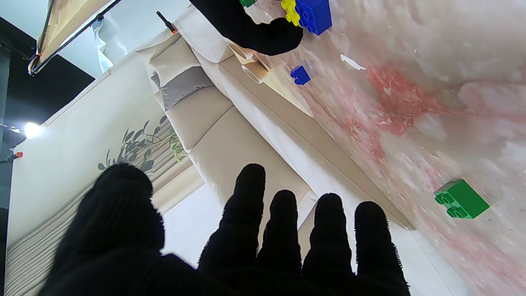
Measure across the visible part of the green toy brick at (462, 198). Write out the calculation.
Real size ≈ 3.4 cm
Edges: (447, 213), (472, 189)
Size in the image = √((472 - 447)² + (213 - 189)²) = 35 px
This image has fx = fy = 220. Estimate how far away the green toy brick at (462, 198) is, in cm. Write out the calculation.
Depth = focal length × real size / size in the image = 220 × 3.4 / 35 = 21.4 cm
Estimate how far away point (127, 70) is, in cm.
93.3
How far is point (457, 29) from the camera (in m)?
0.126
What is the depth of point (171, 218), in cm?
62.2
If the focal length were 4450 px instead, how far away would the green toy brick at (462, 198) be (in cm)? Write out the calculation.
Depth = focal length × real size / size in the image = 4450 × 3.4 / 35 = 432.3 cm
